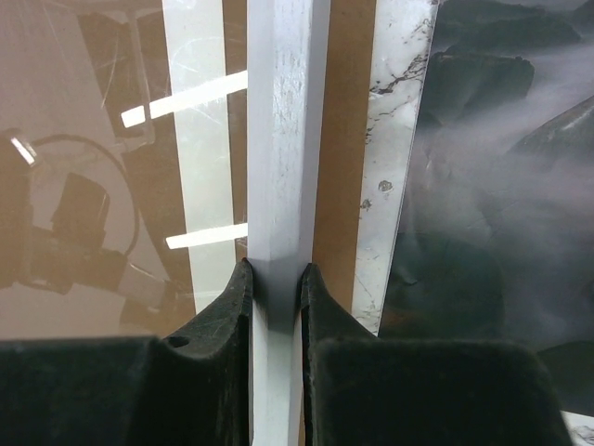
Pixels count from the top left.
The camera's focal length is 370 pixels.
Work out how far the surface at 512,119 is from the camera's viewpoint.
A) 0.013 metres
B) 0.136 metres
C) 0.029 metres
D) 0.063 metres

B

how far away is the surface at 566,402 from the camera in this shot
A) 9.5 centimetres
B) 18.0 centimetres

B

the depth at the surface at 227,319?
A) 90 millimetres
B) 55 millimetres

A

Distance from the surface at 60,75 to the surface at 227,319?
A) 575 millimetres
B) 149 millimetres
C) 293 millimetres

B

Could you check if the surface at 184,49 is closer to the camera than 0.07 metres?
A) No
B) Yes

A

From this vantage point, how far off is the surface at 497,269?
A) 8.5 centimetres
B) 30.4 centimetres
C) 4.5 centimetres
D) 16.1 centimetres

D

